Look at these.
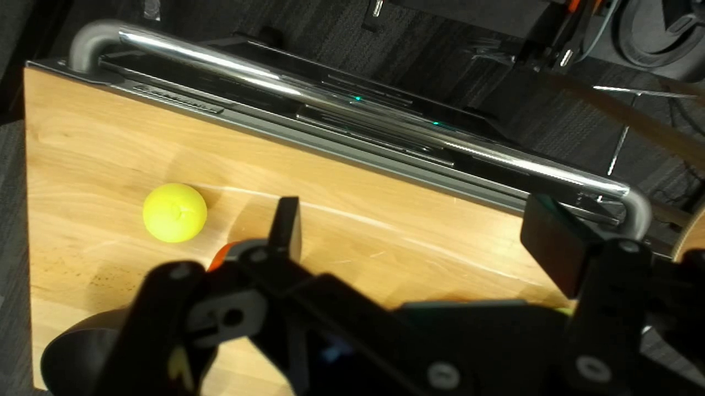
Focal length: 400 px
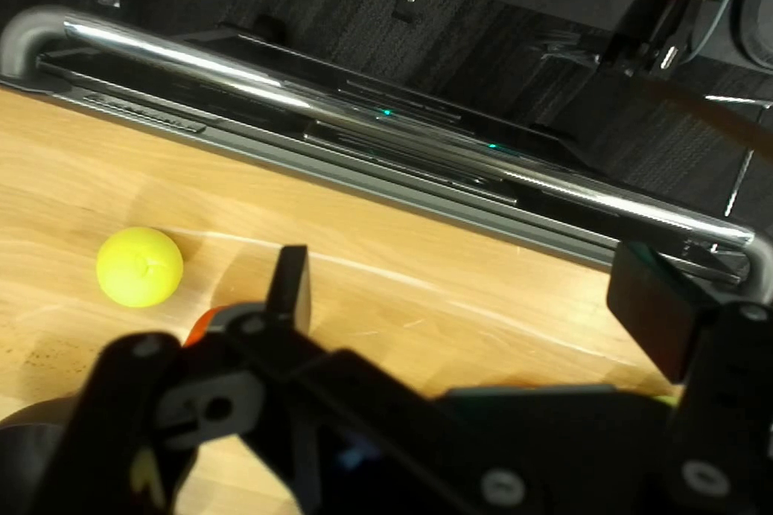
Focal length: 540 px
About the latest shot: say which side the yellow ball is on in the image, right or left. left
